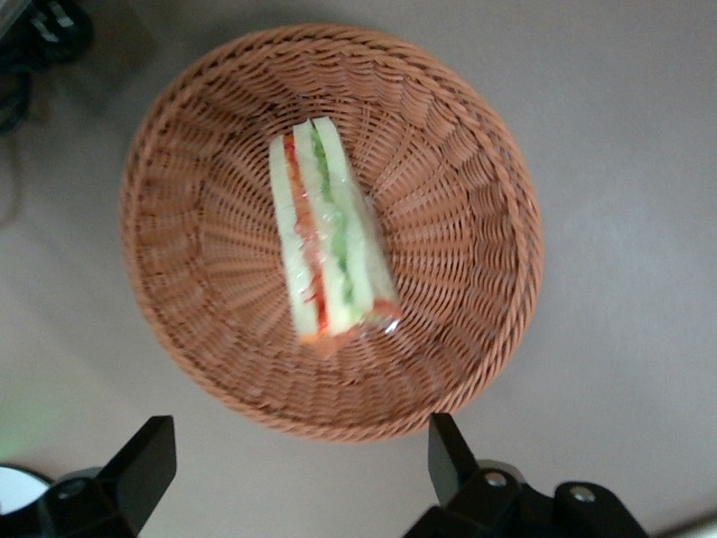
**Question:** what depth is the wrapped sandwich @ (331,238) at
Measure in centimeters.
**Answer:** 23.7 centimeters

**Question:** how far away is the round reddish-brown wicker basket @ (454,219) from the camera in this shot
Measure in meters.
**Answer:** 0.315 meters

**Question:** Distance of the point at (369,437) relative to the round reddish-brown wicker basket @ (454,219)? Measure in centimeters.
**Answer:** 17.9 centimeters

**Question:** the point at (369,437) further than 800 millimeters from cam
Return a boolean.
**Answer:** false

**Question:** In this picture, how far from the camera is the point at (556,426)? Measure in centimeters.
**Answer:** 36.6 centimeters

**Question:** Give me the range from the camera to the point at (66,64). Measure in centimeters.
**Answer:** 33.0 centimeters

